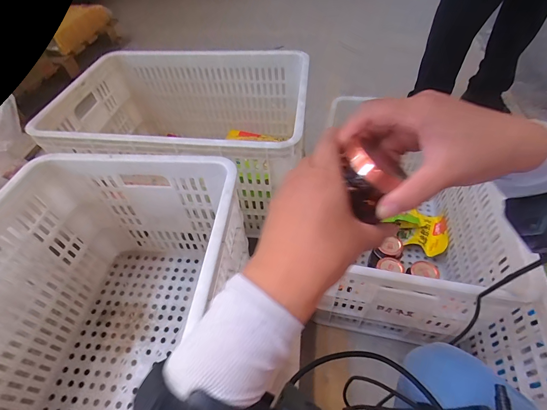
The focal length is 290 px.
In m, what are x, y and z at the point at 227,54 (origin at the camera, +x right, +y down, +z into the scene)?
(-0.121, -0.392, 0.766)

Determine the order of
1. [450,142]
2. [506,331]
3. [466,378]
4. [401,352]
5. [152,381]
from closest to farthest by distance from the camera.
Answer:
[152,381] < [450,142] < [466,378] < [506,331] < [401,352]

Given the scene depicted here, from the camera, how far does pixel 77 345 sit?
0.585 meters

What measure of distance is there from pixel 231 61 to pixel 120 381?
0.759 meters

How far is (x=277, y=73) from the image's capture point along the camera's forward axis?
2.575 feet

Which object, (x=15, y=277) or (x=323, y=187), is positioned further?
(x=15, y=277)

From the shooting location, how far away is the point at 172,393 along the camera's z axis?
0.149 metres

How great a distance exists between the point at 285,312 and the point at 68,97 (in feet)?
2.497

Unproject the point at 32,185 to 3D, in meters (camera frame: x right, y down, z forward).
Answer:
(-0.411, -0.034, 0.502)

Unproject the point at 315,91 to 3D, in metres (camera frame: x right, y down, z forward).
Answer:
(0.163, -0.439, 1.142)

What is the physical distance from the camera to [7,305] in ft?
1.519

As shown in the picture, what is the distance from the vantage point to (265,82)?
0.812 m

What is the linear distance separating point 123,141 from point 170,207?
0.148 meters

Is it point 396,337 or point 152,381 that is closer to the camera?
point 152,381

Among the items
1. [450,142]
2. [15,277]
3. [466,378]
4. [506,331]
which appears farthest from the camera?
[506,331]

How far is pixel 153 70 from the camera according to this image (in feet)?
2.719

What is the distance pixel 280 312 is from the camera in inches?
6.38

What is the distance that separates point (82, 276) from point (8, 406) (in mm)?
226

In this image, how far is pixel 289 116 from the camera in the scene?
87.7cm

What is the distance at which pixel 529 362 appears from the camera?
464 mm

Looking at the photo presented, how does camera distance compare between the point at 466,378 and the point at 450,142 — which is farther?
the point at 466,378

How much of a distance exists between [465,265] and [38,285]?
33.83 inches

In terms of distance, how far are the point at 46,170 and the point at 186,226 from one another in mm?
262
